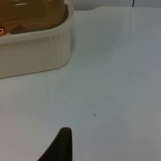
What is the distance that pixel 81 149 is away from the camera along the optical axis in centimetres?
39.4

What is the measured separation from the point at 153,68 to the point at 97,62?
0.480 ft

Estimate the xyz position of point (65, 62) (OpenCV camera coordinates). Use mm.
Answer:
(-40, -47, 543)

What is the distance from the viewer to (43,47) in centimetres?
46.6

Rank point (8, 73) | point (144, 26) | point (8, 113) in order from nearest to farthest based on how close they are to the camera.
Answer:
point (8, 113) → point (8, 73) → point (144, 26)

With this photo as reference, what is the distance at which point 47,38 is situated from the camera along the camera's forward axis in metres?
0.445

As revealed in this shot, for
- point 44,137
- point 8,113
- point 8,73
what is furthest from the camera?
point 8,73

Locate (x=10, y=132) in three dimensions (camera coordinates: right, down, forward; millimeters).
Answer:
(-146, 108, 424)

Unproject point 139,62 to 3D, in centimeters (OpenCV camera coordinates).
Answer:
(15.5, -4.6, 54.3)

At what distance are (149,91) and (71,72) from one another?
0.196m

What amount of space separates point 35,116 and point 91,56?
22.9cm

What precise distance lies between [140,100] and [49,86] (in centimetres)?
21.8

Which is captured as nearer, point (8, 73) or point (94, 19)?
point (8, 73)

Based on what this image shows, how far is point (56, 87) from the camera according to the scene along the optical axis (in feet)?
1.636

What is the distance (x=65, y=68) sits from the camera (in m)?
0.540

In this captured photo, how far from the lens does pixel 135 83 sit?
49.7cm

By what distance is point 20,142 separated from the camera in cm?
40.9

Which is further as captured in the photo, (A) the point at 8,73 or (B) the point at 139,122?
(A) the point at 8,73

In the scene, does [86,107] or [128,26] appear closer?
[86,107]

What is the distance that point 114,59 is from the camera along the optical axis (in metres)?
0.557

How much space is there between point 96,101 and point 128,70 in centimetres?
12.8

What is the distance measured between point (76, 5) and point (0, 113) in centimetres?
48.3

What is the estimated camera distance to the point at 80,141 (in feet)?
1.328
